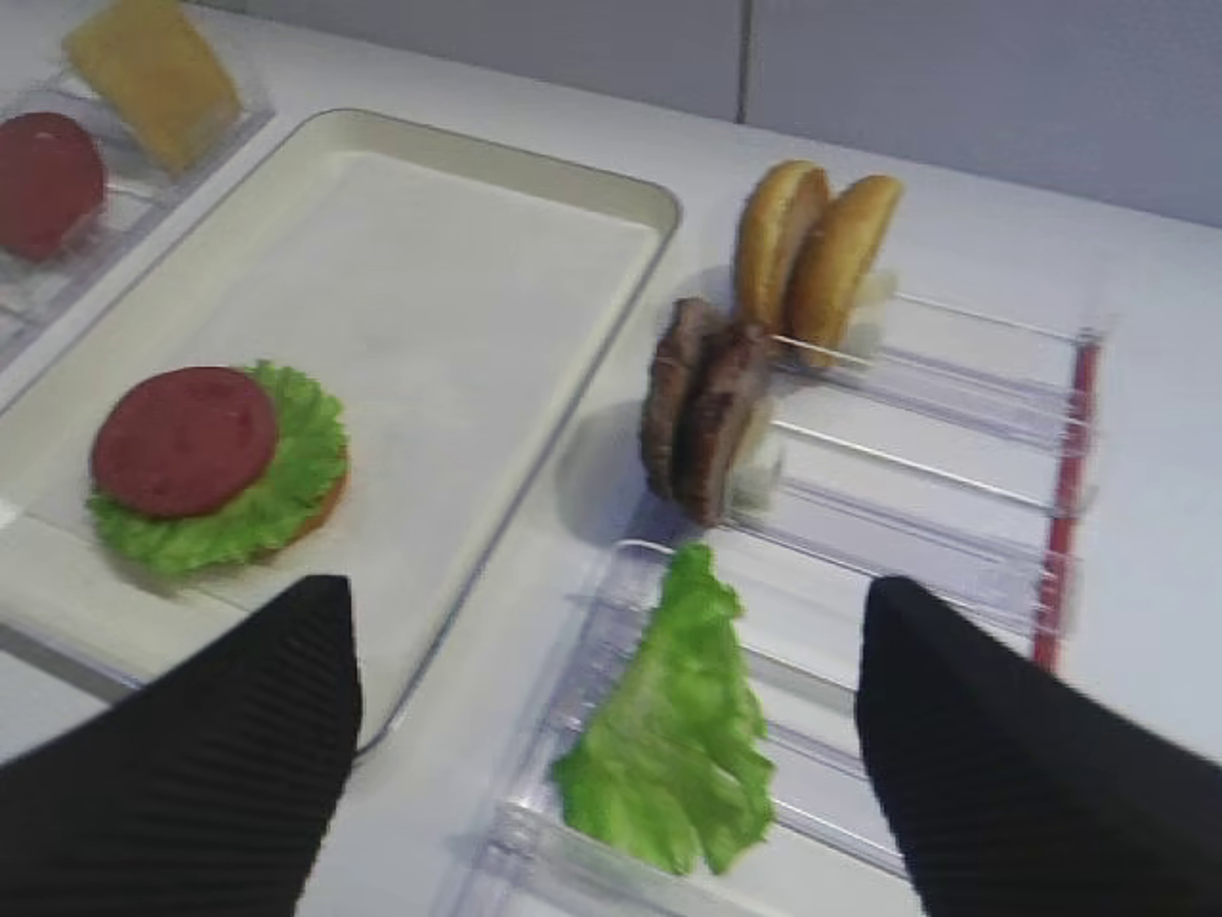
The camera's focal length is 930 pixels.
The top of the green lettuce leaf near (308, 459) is 2.7 cm above the tabletop.
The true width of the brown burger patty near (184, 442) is 7.8 cm.
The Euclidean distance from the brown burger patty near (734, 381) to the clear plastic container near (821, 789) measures 16.0 cm.
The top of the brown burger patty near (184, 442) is 3.3 cm above the tabletop.
